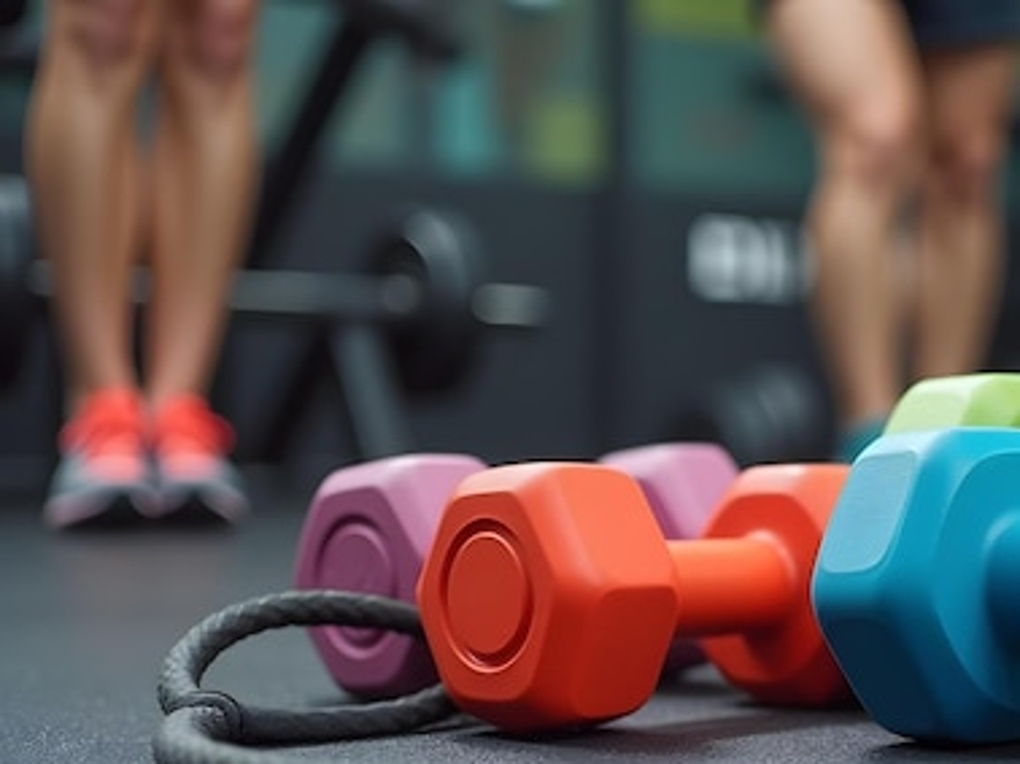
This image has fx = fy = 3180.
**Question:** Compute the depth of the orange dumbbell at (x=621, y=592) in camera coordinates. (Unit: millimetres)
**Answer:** 982 millimeters

